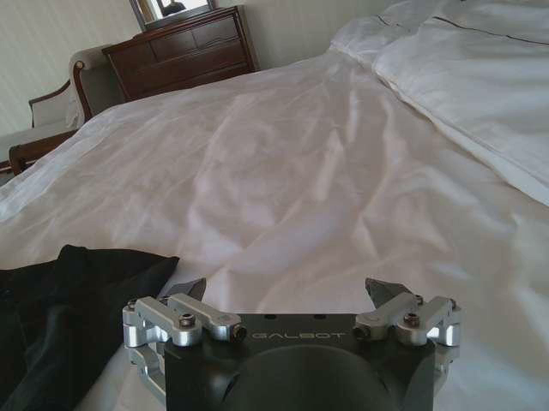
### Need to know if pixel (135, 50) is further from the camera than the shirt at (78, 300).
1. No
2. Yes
2. Yes

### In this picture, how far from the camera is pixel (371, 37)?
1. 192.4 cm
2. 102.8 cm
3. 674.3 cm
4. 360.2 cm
2. 102.8 cm

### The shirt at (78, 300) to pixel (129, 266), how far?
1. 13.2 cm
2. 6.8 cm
2. 6.8 cm

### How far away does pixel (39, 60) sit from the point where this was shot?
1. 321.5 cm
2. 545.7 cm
1. 321.5 cm

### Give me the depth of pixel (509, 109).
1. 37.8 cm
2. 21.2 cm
1. 37.8 cm

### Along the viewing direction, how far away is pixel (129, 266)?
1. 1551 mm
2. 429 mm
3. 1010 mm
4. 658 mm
2. 429 mm

